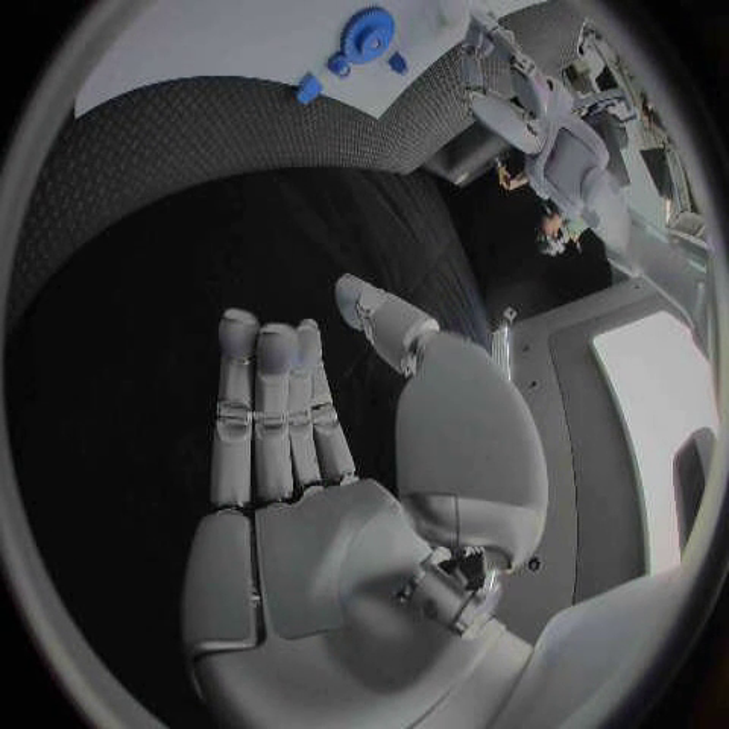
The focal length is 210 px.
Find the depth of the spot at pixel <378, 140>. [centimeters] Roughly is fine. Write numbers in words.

Thirty-three centimetres

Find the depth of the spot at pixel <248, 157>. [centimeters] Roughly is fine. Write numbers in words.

Nineteen centimetres

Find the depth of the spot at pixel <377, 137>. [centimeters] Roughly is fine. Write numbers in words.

Thirty-two centimetres

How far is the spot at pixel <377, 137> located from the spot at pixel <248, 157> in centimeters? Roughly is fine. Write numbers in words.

Twenty-eight centimetres

